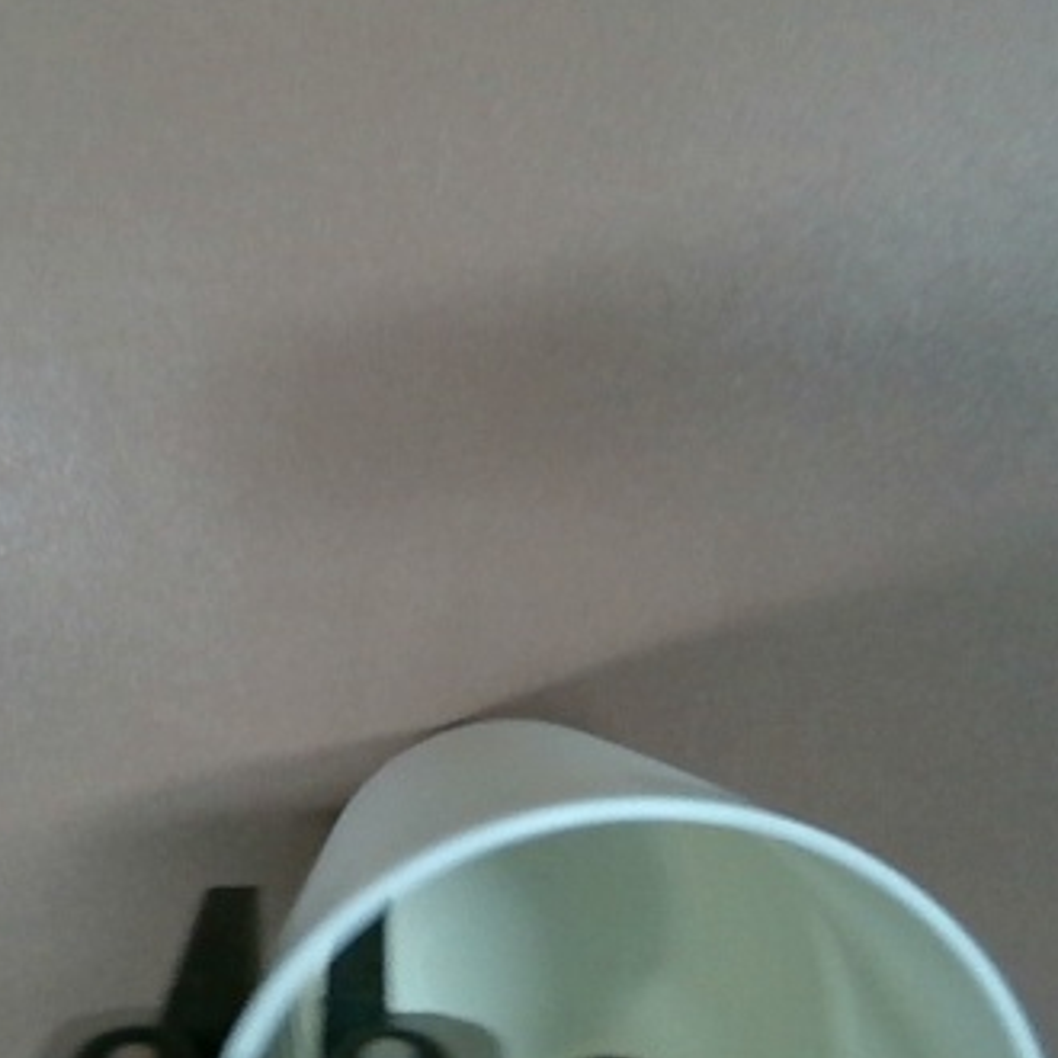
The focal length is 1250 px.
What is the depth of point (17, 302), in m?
0.184
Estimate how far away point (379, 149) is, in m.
0.183
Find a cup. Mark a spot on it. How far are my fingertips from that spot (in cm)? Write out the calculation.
Where the fingertips would meet: at (291, 1009), depth ≈ 16.4 cm
Cup: at (585, 902), depth ≈ 18.9 cm
Ahead = object depth - fingertip depth = 18.9 - 16.4 = 2.5 cm
Right of the fingertips ≈ 4.3 cm
Down from the fingertips ≈ -0.7 cm
Total distance = √(ahead² + right² + down²) = √(2.5² + 4.3² + (-0.7)²) = 5.0 cm
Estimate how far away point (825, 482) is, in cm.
18.7
